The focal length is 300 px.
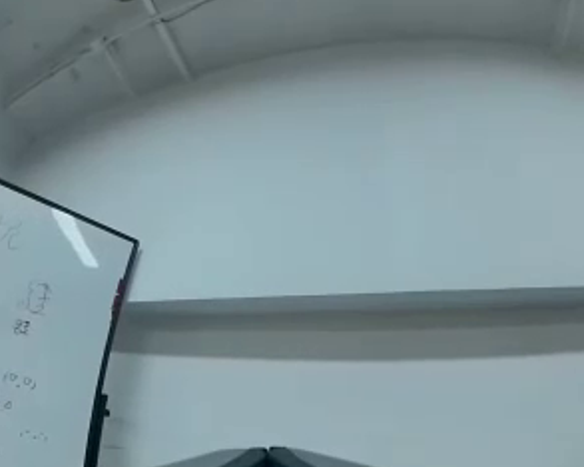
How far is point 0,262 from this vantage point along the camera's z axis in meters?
0.673

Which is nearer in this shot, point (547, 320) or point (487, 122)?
point (547, 320)

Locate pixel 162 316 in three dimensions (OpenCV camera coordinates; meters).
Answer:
(-0.507, 0.309, 1.073)

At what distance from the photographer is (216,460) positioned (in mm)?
81

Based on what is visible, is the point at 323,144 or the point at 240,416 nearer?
the point at 240,416

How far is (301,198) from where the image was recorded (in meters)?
1.052

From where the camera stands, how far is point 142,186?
1.320 metres

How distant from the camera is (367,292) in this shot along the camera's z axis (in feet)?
2.625

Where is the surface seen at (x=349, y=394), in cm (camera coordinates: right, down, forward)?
(17.7, 46.2, 78.8)

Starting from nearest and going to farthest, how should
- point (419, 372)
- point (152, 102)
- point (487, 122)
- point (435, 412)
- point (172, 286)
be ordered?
point (435, 412), point (419, 372), point (172, 286), point (487, 122), point (152, 102)

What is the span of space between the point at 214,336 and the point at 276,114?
3.353 feet

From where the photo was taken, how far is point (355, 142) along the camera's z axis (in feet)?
3.845

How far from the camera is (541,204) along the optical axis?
0.860 meters

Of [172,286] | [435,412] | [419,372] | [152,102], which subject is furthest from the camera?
[152,102]

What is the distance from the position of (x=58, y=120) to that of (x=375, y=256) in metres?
2.726

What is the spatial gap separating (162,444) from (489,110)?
5.922 feet

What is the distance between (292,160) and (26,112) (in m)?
2.498

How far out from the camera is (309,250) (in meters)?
0.917

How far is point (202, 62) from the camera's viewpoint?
1.865 metres

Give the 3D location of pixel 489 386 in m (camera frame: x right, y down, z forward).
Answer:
(0.588, 0.415, 0.719)

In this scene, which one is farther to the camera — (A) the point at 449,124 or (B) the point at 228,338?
(A) the point at 449,124

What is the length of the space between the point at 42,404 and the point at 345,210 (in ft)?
3.599

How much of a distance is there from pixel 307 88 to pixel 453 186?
886mm
